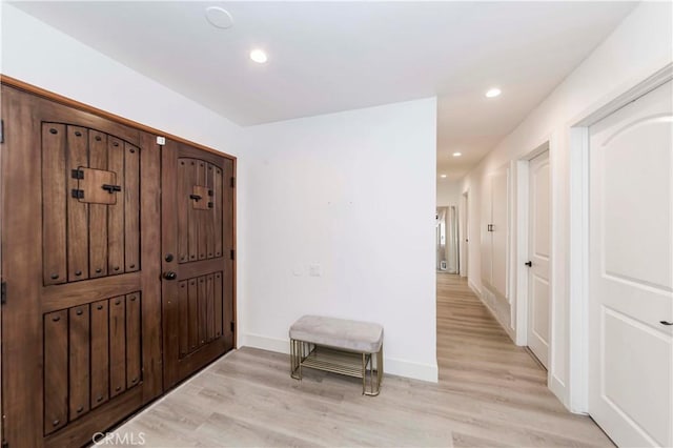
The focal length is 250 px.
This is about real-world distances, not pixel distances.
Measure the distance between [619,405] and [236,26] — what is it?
129 inches

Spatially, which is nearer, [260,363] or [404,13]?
[404,13]

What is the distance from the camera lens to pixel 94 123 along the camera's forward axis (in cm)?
163

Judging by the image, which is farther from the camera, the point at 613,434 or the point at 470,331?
the point at 470,331

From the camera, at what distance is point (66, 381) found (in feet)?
4.94

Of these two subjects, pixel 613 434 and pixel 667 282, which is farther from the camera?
pixel 613 434

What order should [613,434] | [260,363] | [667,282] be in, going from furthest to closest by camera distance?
[260,363] → [613,434] → [667,282]

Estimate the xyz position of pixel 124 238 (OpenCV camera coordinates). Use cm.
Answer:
(-156, 10, 181)

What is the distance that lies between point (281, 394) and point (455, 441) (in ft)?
4.37

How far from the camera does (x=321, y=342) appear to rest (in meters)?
2.20

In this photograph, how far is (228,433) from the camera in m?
1.68

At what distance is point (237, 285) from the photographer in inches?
113

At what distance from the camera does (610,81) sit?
150cm

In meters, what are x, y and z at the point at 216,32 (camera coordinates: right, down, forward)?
(-0.72, -1.15, 1.47)

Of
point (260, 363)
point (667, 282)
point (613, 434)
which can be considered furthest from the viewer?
point (260, 363)

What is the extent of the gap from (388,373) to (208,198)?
249cm

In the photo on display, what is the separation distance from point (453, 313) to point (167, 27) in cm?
457

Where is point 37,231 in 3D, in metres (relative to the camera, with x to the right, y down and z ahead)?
(-1.68, 0.04, 1.38)

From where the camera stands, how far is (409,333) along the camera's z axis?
7.67 feet

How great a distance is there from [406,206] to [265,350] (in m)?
2.24

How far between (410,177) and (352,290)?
49.4 inches

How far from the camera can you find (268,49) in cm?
163

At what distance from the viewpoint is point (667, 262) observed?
1260 mm
